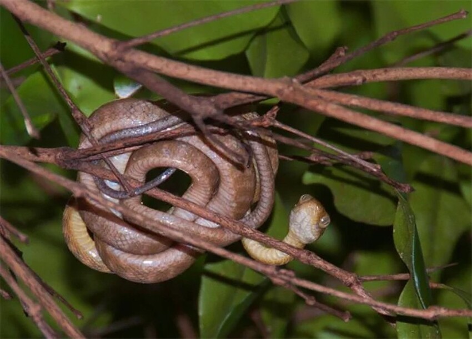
distance the brown twig near (68, 101) to the spot at pixel (9, 180): 25.0 cm
the brown twig near (68, 101) range from camera: 54.0 cm
larger camera distance the spot at pixel (9, 180) or the spot at pixel (38, 97): the spot at pixel (9, 180)
depth to the spot at pixel (462, 37): 67.0 cm
the spot at pixel (50, 141) distance from viewpoint: 74.7 cm
distance between the spot at pixel (462, 37) and the spot at pixel (50, 141): 27.9 cm
